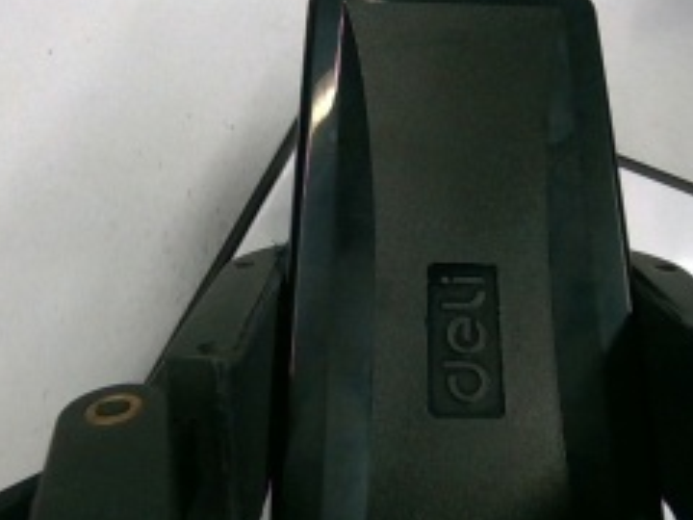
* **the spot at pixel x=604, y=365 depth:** 7.5 cm
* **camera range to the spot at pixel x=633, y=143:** 16.2 cm
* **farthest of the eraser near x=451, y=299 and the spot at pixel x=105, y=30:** The spot at pixel x=105, y=30
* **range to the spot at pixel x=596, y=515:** 6.9 cm
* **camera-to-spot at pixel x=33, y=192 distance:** 15.3 cm
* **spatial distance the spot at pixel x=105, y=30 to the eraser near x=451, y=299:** 14.0 cm
